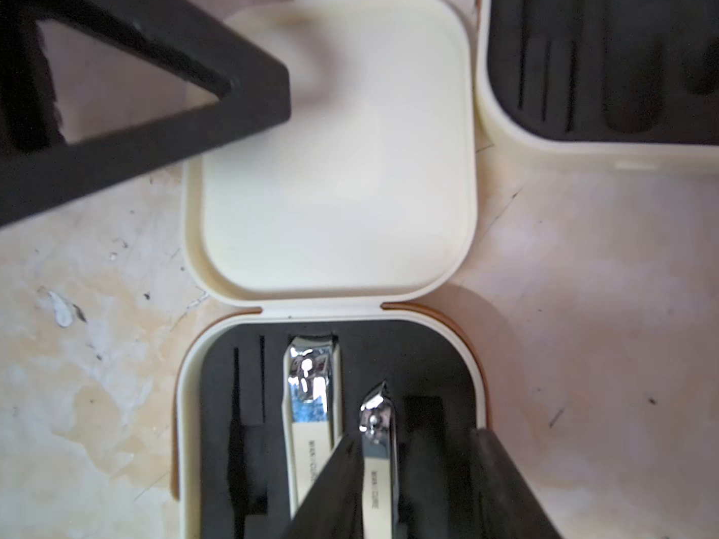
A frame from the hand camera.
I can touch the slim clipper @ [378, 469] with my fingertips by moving 0.011 meters left, 0.021 meters down and 0.013 meters forward.
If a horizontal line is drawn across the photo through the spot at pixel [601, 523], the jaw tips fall above it.
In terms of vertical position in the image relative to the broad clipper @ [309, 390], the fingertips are further down.
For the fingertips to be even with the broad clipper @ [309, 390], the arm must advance 0.026 meters.
